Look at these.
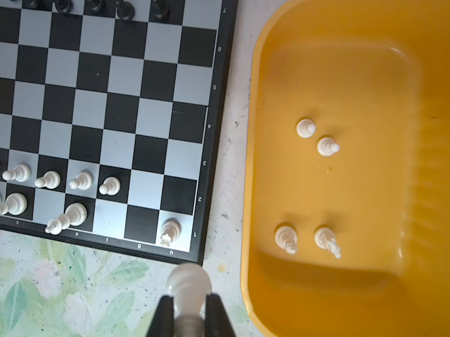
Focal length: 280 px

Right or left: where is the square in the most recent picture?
left
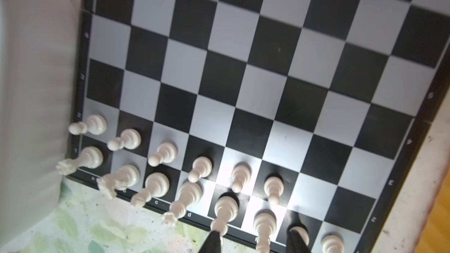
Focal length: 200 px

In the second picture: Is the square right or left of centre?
right
